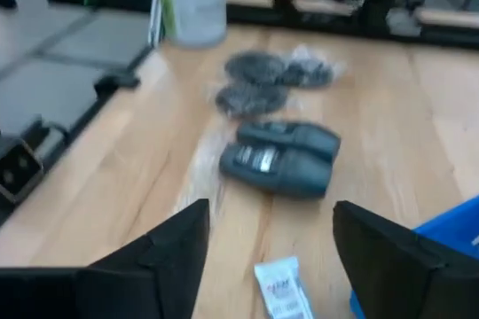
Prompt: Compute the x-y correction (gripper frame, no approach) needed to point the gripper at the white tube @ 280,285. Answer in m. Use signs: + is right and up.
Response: (0.019, -0.110)

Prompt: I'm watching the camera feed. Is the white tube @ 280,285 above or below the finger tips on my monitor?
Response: below

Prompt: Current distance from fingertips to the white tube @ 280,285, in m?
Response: 0.134

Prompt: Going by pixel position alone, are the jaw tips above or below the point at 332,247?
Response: above

